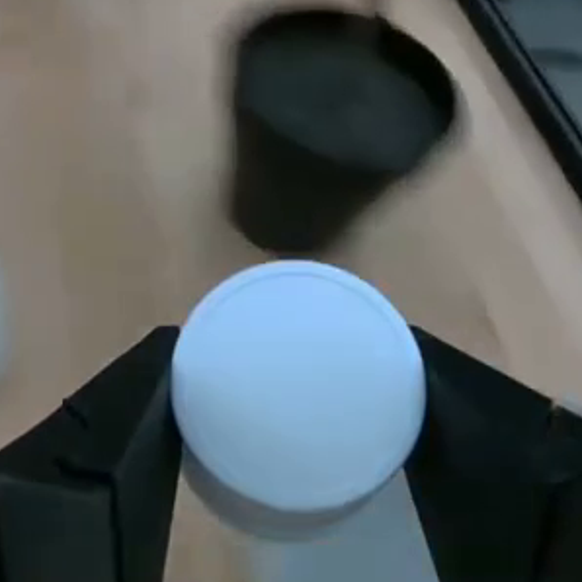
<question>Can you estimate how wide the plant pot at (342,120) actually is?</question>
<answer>0.097 m</answer>
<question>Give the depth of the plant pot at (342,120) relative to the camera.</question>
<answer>0.294 m</answer>
